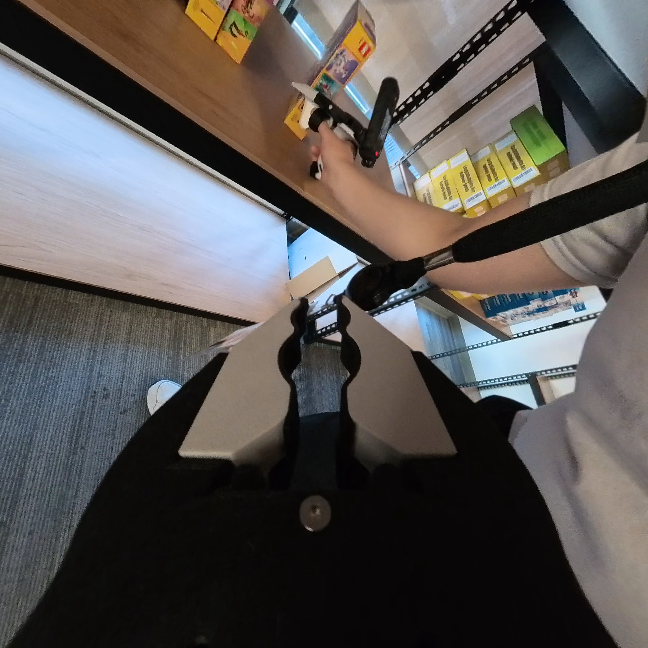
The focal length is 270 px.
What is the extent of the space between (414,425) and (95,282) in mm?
900

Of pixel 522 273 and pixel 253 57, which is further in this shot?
pixel 253 57

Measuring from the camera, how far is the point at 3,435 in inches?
22.84

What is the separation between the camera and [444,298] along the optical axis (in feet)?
3.313

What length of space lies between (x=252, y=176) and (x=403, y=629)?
53.1cm

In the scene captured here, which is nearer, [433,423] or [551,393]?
[433,423]

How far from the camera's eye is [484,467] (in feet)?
0.199

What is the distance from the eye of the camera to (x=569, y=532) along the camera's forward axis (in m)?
0.213

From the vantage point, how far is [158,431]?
0.227ft

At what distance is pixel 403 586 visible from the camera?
42mm

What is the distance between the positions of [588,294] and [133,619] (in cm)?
196.0

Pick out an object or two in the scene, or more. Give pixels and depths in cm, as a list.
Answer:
- shelf [175, 59]: 37.4 cm
- black strap [525, 224]: 13.3 cm
- white shoe [159, 393]: 79.8 cm

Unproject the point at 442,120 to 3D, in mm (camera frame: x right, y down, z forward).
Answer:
(451, -777, 1037)

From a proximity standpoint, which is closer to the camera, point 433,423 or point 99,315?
point 433,423

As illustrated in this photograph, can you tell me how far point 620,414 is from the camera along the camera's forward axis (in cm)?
20.2

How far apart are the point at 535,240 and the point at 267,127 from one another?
19.86 inches

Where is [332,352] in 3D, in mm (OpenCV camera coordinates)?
(48, 153, 1455)

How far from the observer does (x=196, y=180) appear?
1.039 meters
